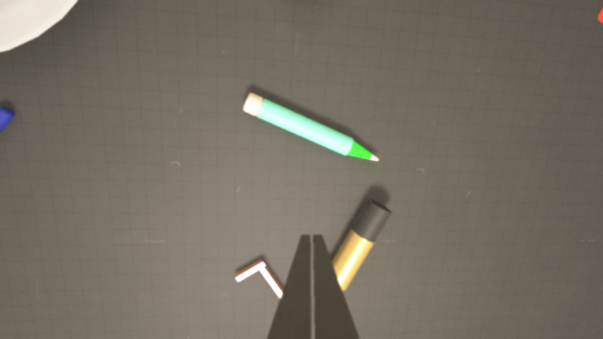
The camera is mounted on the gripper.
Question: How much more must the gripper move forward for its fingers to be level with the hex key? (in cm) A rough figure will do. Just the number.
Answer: 9

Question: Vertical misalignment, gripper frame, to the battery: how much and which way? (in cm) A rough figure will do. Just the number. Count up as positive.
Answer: -7

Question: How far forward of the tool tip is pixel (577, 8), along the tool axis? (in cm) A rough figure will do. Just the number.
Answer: 15

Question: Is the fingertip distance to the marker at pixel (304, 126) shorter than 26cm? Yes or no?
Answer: Yes

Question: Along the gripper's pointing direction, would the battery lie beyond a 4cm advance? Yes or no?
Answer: Yes

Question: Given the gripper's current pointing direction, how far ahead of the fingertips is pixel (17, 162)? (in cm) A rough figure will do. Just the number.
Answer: 9

